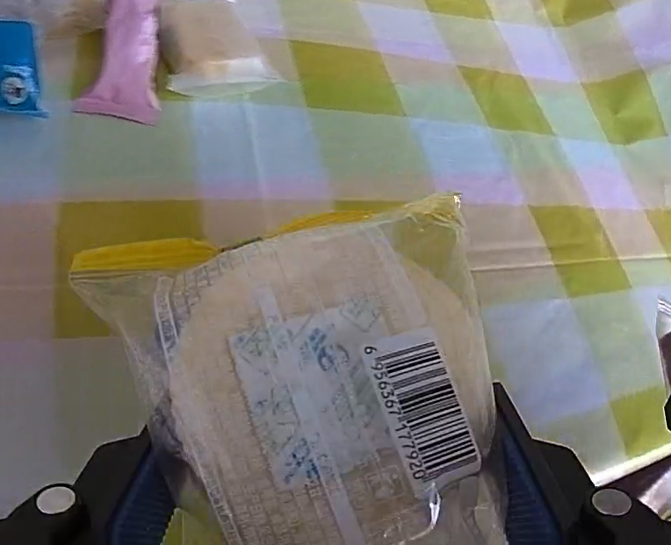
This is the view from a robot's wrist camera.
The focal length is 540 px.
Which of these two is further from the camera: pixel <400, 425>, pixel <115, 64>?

pixel <115, 64>

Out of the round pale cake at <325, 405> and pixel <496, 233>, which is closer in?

the round pale cake at <325, 405>

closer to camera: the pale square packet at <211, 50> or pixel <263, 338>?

pixel <263, 338>

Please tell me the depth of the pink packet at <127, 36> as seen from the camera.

20.3 centimeters

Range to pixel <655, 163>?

34.1 centimeters

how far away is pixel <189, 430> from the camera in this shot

9.2 centimeters

